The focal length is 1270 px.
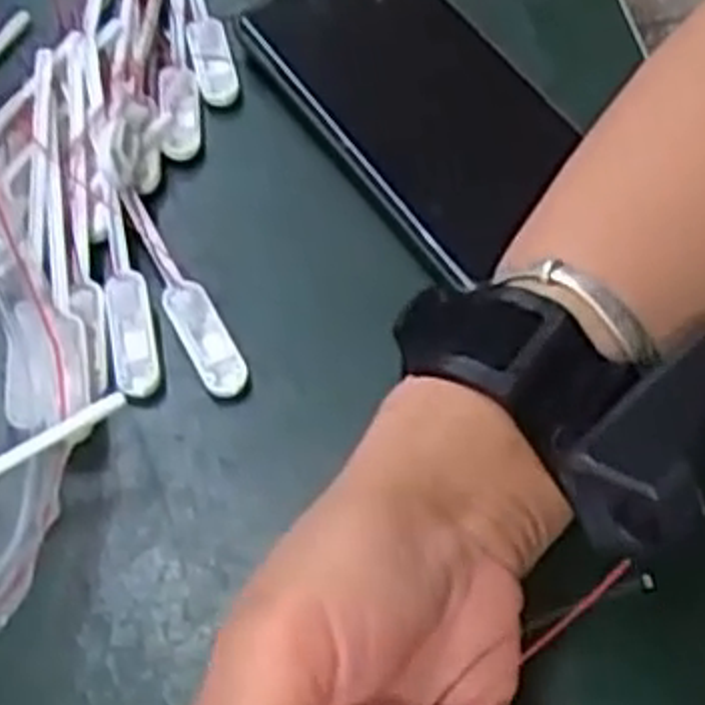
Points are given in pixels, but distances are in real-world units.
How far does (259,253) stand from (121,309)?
5.1cm

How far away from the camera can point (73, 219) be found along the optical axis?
1.430 feet

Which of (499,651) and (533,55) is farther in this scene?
(533,55)

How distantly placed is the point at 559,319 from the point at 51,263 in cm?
18.2

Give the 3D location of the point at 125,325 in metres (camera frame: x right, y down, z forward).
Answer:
(-0.074, -0.009, 0.415)

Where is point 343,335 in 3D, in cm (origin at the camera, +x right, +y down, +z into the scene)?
(-0.3, -0.6, 41.9)

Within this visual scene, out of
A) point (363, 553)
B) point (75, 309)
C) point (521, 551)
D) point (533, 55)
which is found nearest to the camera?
point (363, 553)

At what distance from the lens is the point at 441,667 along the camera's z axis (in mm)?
296

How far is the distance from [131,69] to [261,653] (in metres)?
0.276

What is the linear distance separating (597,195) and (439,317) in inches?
2.83

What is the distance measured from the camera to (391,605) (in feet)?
0.901

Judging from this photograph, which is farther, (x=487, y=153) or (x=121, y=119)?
(x=487, y=153)

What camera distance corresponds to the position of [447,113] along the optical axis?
536 mm

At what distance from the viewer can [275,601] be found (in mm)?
269

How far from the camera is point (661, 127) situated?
37.7cm

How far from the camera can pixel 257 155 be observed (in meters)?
0.467

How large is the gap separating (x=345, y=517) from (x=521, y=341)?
0.074 m

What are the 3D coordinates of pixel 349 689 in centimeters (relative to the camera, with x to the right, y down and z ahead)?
(-0.1, 7.2, 26.7)

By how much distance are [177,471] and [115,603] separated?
0.151 feet

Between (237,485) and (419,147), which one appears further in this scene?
(419,147)

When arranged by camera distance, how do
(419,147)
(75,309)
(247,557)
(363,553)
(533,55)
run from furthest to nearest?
(419,147) > (533,55) > (75,309) > (247,557) > (363,553)

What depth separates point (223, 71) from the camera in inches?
18.78

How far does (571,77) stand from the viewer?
469mm
